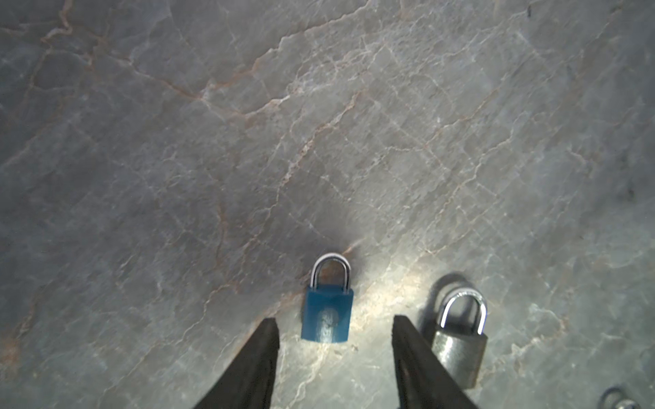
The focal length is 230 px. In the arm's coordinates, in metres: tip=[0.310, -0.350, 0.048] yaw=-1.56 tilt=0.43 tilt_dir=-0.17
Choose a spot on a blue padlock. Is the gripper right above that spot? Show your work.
Blue padlock: at (328, 301)
Going straight down, the gripper lands at: (326, 308)
Offset right in the image ≈ 0.002 m
Offset up in the image ≈ 0.003 m
Image right, in the arm's axes = (cos(yaw), sin(yaw)) = (cos(-1.56), sin(-1.56)) = (0.011, -1.000)
Image up, in the arm's axes = (-sin(yaw), cos(yaw)) = (1.000, 0.011)
Move = offset right · image right + offset up · image up = 0.002 · (0.011, -1.000) + 0.003 · (1.000, 0.011) = (0.003, -0.002) m
Goal = tip + move = (0.310, -0.350) + (0.003, -0.002) = (0.313, -0.352) m
Length of the move = √(0.003² + (-0.002)²) = 0.004 m
Lined up (within 0.02 m)? 0.004 < 0.02, so yes
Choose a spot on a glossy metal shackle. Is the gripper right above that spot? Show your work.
Glossy metal shackle: at (333, 256)
Going straight down, the gripper lands at: (326, 308)
Offset right in the image ≈ 0.004 m
Offset up in the image ≈ 0.022 m
Image right, in the arm's axes = (cos(yaw), sin(yaw)) = (cos(-1.56), sin(-1.56)) = (0.011, -1.000)
Image up, in the arm's axes = (-sin(yaw), cos(yaw)) = (1.000, 0.011)
Move = offset right · image right + offset up · image up = 0.004 · (0.011, -1.000) + 0.022 · (1.000, 0.011) = (0.022, -0.004) m
Goal = tip + move = (0.310, -0.350) + (0.022, -0.004) = (0.332, -0.354) m
Length of the move = √(0.022² + (-0.004)²) = 0.022 m
Lined up (within 0.02 m)? 0.022 ≥ 0.02, so no
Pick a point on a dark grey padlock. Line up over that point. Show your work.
Dark grey padlock: at (458, 345)
Going straight down, the gripper lands at: (326, 308)
Offset right in the image ≈ 0.070 m
Offset up in the image ≈ -0.022 m
Image right, in the arm's axes = (cos(yaw), sin(yaw)) = (cos(-1.56), sin(-1.56)) = (0.011, -1.000)
Image up, in the arm's axes = (-sin(yaw), cos(yaw)) = (1.000, 0.011)
Move = offset right · image right + offset up · image up = 0.070 · (0.011, -1.000) + (-0.022) · (1.000, 0.011) = (-0.021, -0.070) m
Goal = tip + move = (0.310, -0.350) + (-0.021, -0.070) = (0.289, -0.420) m
Length of the move = √((-0.021)² + (-0.070)²) = 0.073 m
Lined up before moving (within 0.02 m)? 0.073 ≥ 0.02, so no
